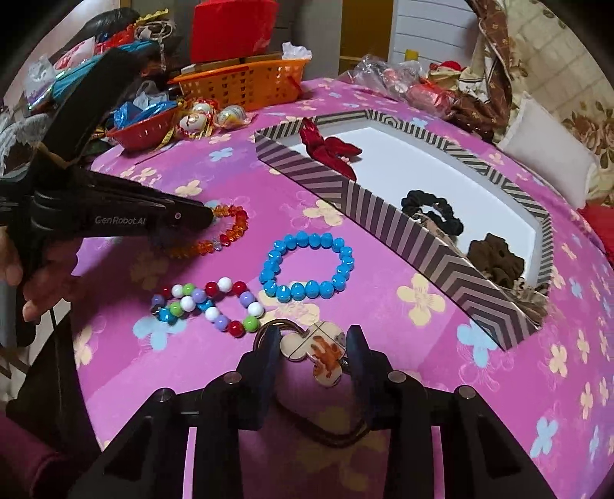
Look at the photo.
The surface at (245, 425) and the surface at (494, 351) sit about 17 cm from each other.
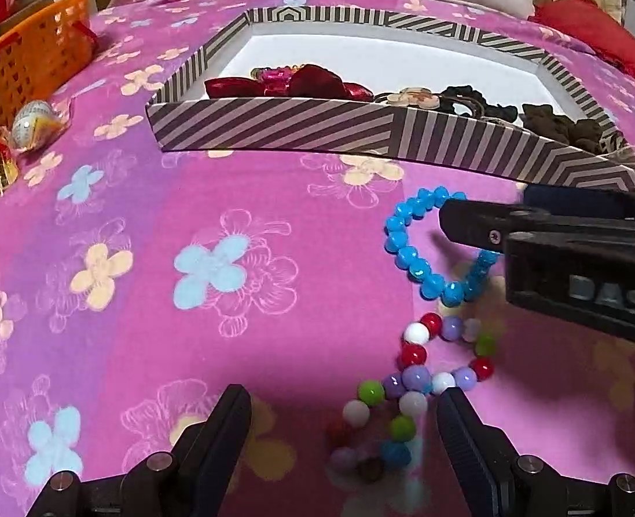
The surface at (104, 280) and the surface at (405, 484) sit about 16 cm from each other.
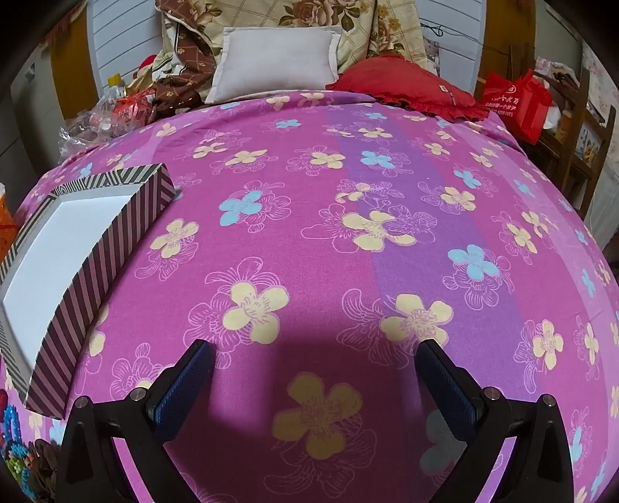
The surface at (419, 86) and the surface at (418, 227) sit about 47 cm from each other.
